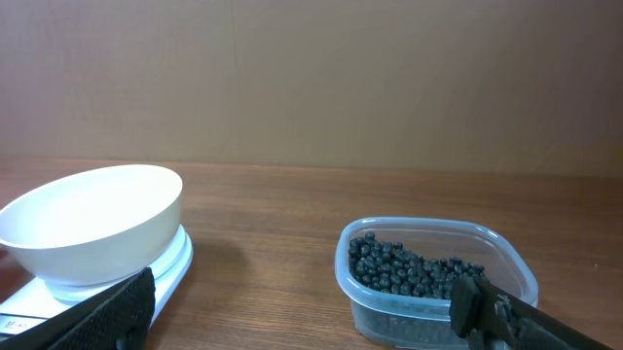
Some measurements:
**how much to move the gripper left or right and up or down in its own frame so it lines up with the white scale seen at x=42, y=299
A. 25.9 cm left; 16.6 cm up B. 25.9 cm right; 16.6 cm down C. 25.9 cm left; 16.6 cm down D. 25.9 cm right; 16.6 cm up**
C. 25.9 cm left; 16.6 cm down

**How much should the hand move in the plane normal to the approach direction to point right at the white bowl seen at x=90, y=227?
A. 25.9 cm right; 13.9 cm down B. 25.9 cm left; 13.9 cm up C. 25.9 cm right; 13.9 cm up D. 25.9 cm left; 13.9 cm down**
D. 25.9 cm left; 13.9 cm down

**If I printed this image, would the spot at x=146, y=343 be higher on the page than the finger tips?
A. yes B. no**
B. no

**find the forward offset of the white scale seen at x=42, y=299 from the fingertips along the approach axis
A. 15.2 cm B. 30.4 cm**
A. 15.2 cm

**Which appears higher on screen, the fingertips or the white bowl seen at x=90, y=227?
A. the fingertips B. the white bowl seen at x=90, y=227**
B. the white bowl seen at x=90, y=227

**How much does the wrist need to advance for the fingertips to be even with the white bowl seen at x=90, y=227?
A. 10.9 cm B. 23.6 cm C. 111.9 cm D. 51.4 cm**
B. 23.6 cm

